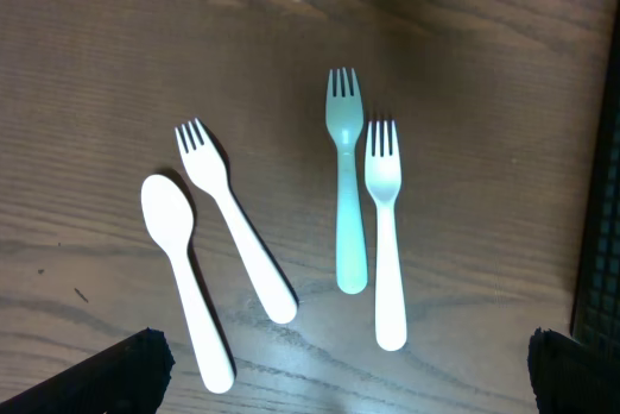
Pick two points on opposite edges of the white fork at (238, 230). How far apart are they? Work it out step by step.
Real size ≈ 15.8 cm
Edges: (184, 125), (285, 322)
Apparent size = √((285 − 184)² + (322 − 125)²) = 221 px
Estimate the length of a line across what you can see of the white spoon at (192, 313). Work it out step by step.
Real size ≈ 15.9 cm
Edges: (157, 175), (213, 391)
Apparent size = √((213 − 157)² + (391 − 175)²) = 223 px
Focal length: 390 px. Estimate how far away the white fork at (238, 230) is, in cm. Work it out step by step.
Distance = focal length × real size / apparent size = 390 × 15.8 / 221 = 27.9 cm
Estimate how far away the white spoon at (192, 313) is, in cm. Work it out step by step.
Distance = focal length × real size / apparent size = 390 × 15.9 / 223 = 27.8 cm
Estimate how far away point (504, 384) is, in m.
0.282
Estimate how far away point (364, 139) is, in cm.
27.7
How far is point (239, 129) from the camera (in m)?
0.276
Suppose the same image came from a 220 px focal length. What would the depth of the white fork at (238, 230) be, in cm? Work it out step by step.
Distance = focal length × real size / apparent size = 220 × 15.8 / 221 = 15.7 cm
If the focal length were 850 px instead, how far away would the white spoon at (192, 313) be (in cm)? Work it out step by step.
Distance = focal length × real size / apparent size = 850 × 15.9 / 223 = 60.6 cm
